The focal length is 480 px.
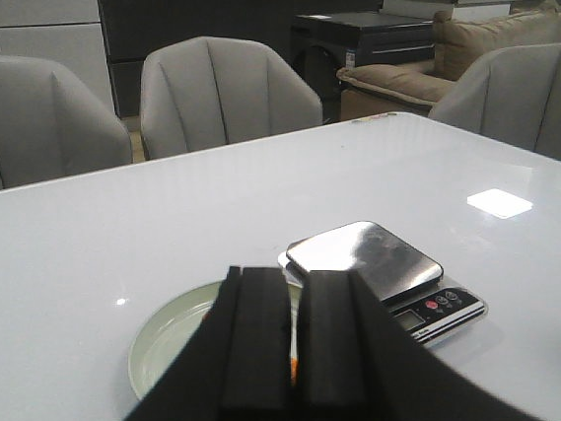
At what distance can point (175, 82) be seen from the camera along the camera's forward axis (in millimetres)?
1209

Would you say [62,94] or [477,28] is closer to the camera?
[62,94]

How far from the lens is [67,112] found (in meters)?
1.06

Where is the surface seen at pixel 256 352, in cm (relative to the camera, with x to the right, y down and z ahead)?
(-0.4, 2.4, 8.5)

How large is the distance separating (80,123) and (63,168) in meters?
0.11

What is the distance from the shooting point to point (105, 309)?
543 millimetres

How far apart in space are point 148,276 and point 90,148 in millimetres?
587

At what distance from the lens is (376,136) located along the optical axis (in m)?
1.03

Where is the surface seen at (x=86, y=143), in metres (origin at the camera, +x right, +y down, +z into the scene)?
(-0.425, -0.148, 1.074)

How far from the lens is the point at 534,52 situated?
3.791ft

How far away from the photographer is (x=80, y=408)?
0.42 m

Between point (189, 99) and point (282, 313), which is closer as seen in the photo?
point (282, 313)

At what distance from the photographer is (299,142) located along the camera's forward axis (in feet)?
3.31

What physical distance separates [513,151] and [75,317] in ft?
2.71

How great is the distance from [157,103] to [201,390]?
114.3 centimetres

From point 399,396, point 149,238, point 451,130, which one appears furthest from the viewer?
point 451,130

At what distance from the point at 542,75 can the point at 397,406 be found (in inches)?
51.72

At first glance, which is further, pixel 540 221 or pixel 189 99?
pixel 189 99

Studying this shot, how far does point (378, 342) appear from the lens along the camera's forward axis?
8.4 cm

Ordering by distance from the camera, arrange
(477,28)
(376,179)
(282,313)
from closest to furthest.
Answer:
1. (282,313)
2. (376,179)
3. (477,28)

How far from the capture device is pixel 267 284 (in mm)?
107

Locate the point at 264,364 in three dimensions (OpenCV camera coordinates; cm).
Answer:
(-0.3, 2.6, 8.2)

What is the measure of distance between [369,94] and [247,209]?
4.437 ft
